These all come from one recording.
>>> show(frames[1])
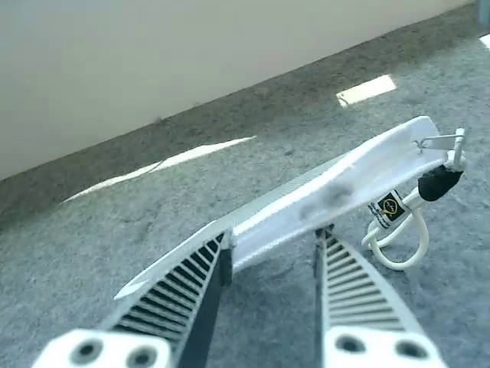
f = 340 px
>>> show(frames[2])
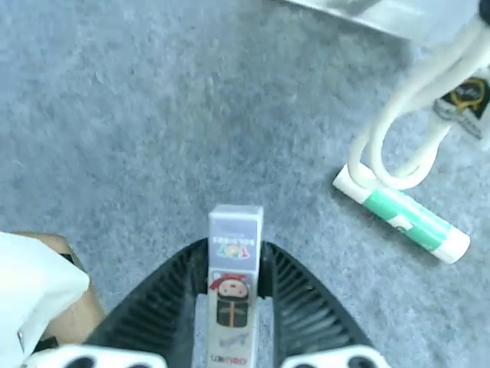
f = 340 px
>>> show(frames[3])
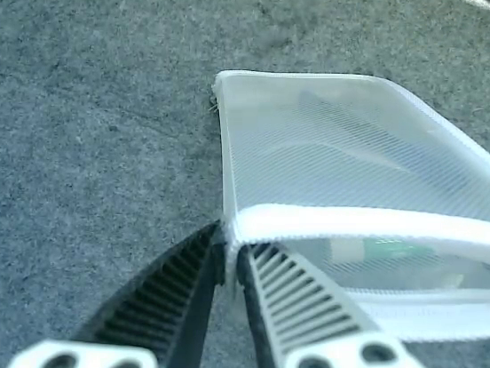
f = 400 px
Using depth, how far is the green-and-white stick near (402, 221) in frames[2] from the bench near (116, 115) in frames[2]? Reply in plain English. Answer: Somewhere around 19.8 cm.
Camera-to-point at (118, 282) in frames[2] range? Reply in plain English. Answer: Depth: 20.7 cm.
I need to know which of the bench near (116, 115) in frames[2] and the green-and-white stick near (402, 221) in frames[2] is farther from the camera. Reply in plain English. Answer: The bench lies farther out.
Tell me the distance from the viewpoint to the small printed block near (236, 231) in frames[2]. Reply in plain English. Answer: Roughly 10.9 cm from the viewpoint.
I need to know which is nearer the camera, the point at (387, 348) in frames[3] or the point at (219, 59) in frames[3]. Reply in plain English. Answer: That would be the point at (387, 348) in frames[3].
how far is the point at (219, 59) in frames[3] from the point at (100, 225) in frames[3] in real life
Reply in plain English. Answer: They're about 15.4 cm apart.
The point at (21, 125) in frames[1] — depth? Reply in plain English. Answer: Estimated at 48.2 cm.
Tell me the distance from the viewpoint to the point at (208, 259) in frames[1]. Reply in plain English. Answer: The point at (208, 259) in frames[1] sits about 11.9 cm away.
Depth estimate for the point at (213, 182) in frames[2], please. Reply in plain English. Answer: 22.5 cm, roughly.
